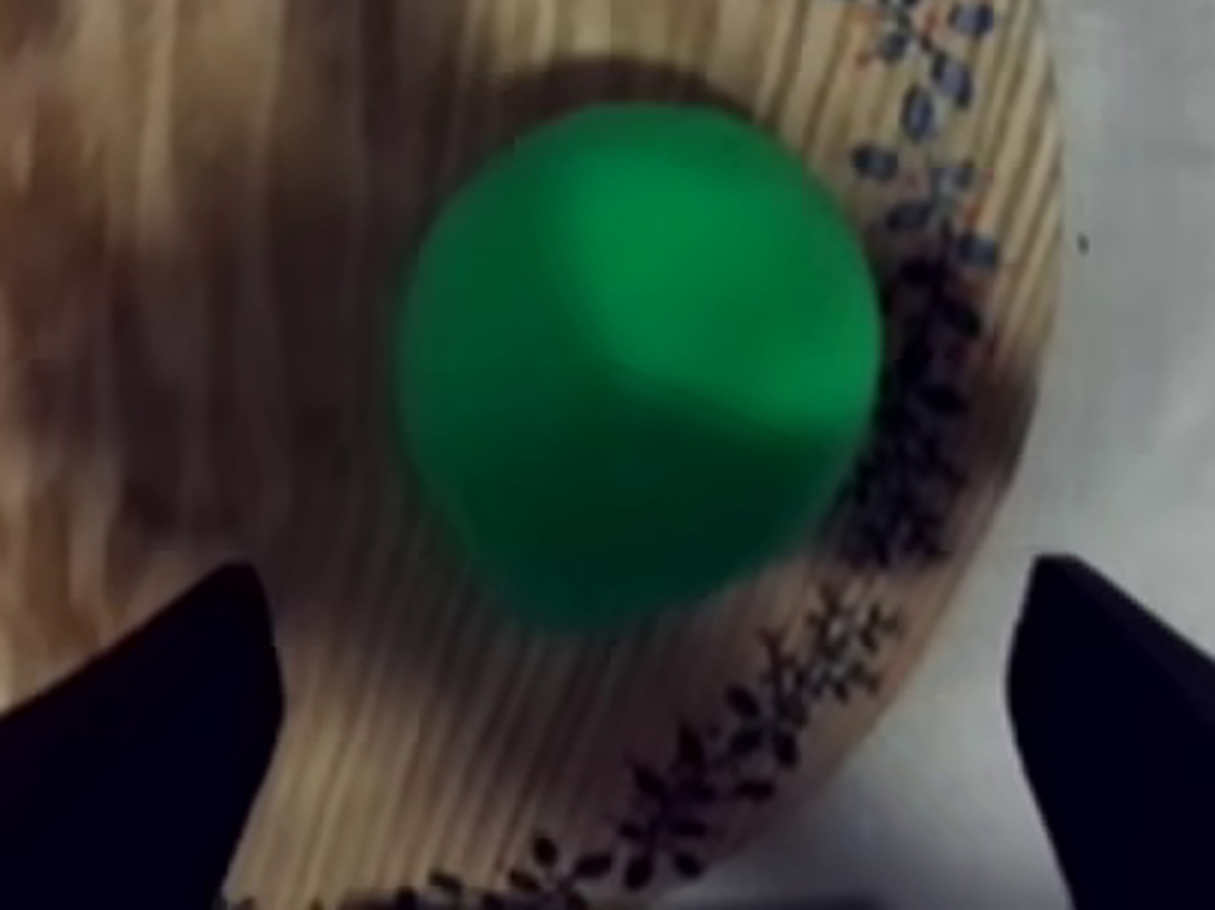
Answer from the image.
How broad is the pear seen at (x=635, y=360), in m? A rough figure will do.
about 0.06 m
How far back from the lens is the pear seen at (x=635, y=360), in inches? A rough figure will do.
about 5 in
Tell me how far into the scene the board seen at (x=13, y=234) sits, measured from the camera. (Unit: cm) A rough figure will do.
about 17 cm
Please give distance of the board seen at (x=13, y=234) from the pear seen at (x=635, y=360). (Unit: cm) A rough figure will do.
about 12 cm
